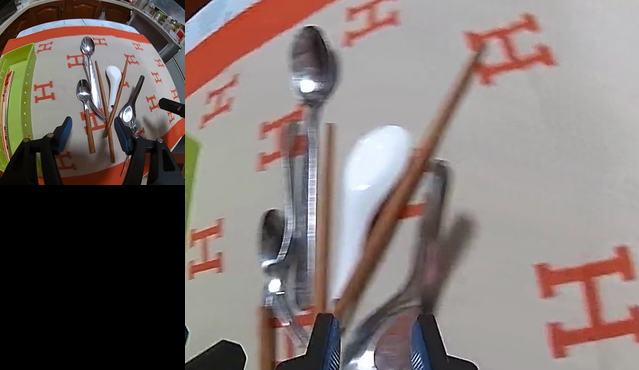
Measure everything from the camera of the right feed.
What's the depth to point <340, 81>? 11 inches.
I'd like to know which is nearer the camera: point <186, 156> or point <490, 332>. Point <490, 332>.
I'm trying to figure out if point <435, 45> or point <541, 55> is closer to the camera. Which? Point <541, 55>.
